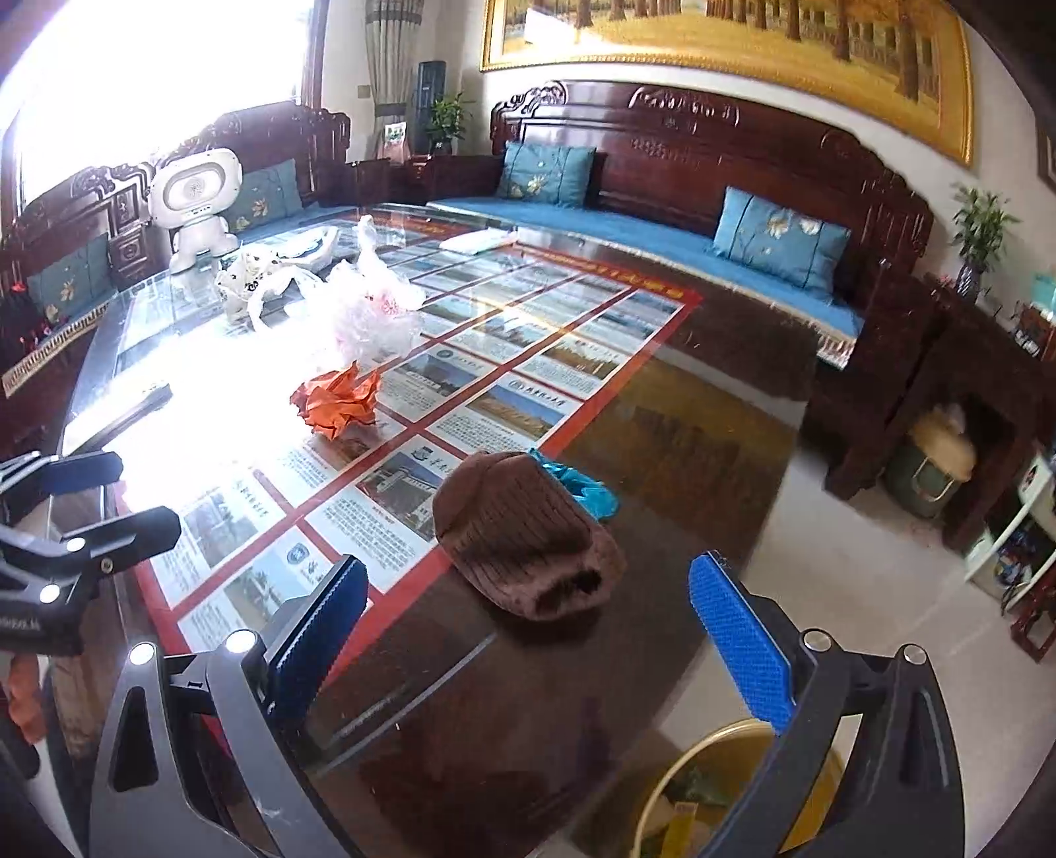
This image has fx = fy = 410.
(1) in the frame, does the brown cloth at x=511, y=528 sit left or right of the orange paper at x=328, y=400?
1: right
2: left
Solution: 1
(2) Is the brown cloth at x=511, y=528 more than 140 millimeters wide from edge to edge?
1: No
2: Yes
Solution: 1
